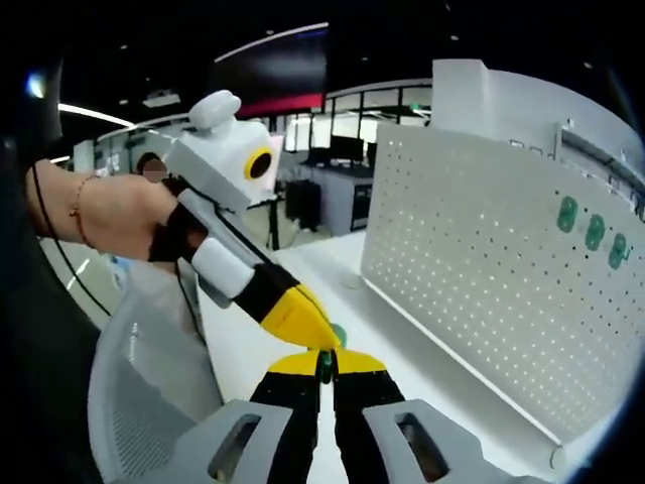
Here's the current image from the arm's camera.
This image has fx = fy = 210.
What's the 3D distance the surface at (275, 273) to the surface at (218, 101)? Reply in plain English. 12.1 centimeters or so.
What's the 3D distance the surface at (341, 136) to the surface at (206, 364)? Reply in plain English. approx 297.3 centimeters
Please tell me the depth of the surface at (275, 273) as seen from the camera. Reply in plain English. 12.1 centimeters.
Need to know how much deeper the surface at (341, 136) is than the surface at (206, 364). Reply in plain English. Looks like 236.4 centimeters.
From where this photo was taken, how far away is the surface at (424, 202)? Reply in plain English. Somewhere near 33.7 centimeters.
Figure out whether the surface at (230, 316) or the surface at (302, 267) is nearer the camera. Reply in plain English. The surface at (230, 316) is the nearer one.
